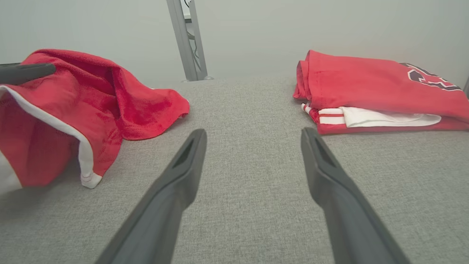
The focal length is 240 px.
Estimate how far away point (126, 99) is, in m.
0.279
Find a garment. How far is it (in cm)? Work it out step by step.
Pixel: (63, 116)
Opposite edges: (24, 83), (100, 180)
Apparent size = √((100 - 24)² + (180 - 83)²) = 123 px
True size ≈ 10.5 cm
Depth = focal length × true size / apparent size = 240 × 10.5 / 123 = 20.5 cm
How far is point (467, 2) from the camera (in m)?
0.683
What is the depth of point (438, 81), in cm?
31.7
